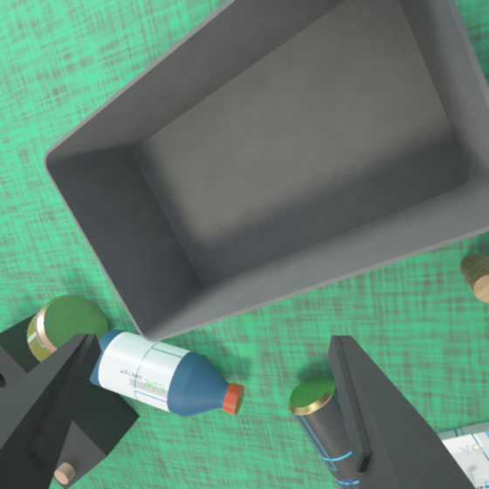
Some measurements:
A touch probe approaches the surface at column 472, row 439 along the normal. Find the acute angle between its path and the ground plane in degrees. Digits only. 89
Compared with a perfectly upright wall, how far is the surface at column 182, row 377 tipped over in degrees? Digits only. 39
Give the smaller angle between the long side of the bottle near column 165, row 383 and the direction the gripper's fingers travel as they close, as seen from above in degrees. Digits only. 5
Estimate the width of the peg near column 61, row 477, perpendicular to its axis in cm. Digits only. 2.3
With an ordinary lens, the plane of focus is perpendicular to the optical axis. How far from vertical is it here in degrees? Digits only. 63
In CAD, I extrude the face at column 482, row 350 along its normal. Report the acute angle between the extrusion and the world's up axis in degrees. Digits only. 0
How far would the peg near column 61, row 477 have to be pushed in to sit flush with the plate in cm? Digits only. 1.2
